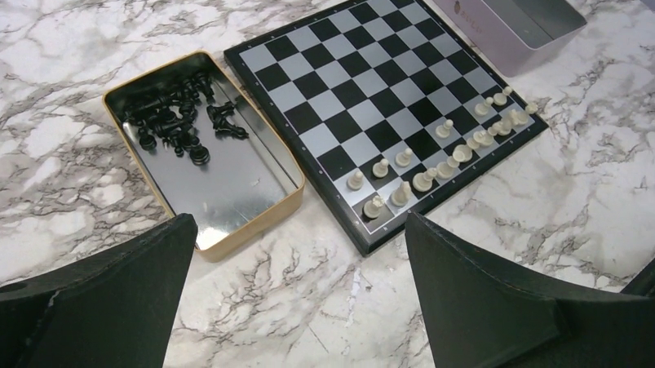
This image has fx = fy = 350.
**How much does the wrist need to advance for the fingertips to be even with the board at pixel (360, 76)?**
Roughly 0.278 meters ahead of the tips.

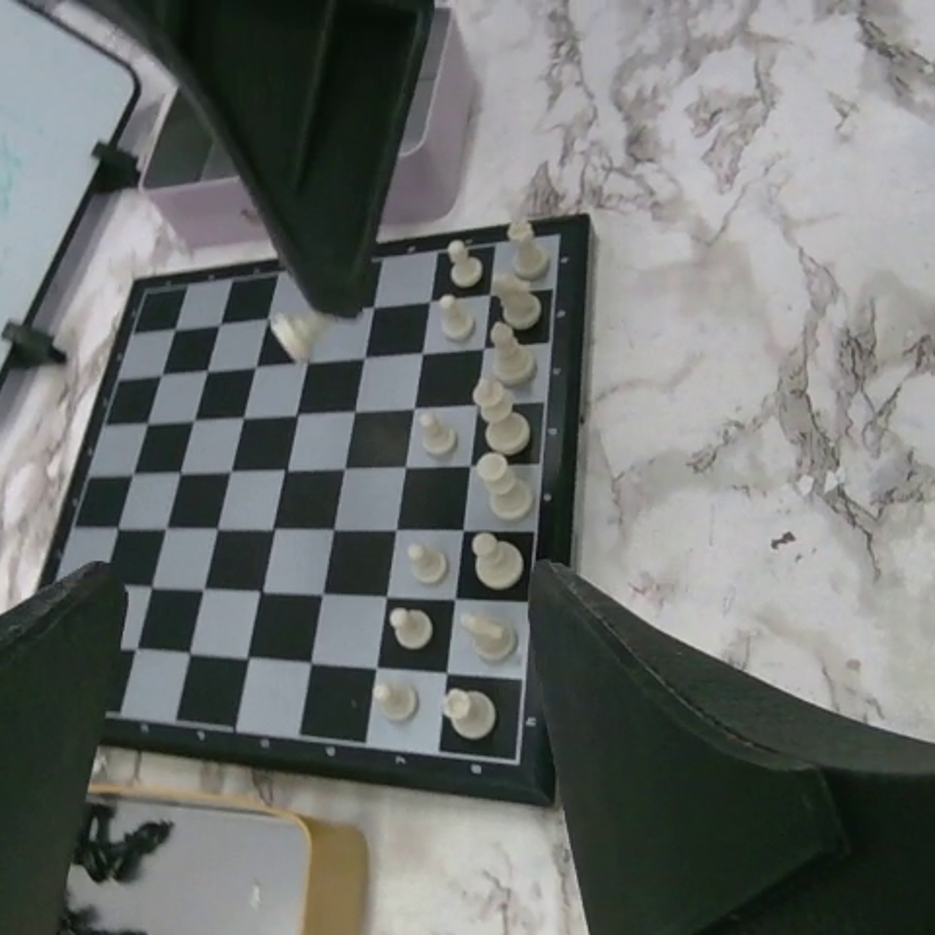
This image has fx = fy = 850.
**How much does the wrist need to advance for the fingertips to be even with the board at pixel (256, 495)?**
Roughly 0.185 meters ahead of the tips.

